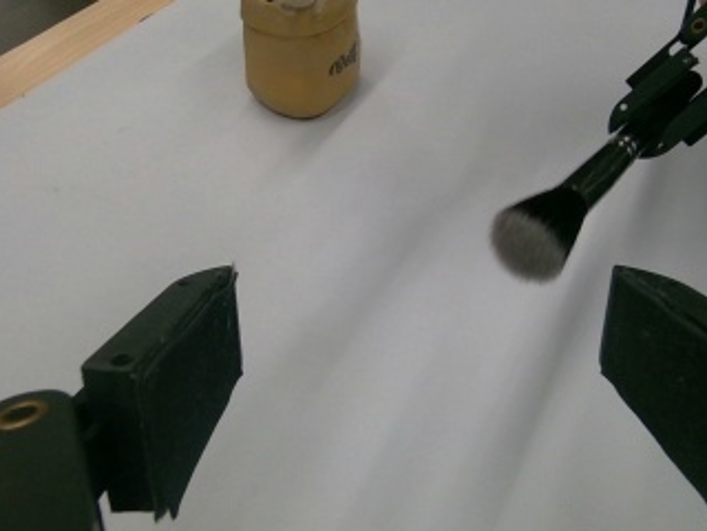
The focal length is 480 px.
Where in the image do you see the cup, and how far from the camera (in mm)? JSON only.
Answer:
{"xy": [301, 51], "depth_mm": 296}

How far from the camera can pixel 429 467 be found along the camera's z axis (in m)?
0.21

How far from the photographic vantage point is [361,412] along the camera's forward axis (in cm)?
22.4

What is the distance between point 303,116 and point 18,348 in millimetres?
215

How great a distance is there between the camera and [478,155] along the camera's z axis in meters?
0.31

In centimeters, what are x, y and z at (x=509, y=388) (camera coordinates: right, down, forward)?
(7.5, 5.9, 22.7)

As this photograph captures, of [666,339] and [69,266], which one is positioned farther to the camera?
[69,266]

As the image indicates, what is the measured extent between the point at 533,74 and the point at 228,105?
0.755 feet

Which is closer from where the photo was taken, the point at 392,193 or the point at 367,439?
the point at 367,439

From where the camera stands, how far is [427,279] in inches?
10.33

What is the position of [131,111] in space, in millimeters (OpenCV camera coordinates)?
(-158, -109, 346)

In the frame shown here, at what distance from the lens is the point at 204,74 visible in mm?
369

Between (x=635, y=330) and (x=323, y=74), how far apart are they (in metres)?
0.27

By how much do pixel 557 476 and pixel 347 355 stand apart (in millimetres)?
109

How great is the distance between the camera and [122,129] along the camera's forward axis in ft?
1.10

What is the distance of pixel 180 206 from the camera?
29.6 centimetres

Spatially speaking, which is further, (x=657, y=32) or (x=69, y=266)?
(x=657, y=32)

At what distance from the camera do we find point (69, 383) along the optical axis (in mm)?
236
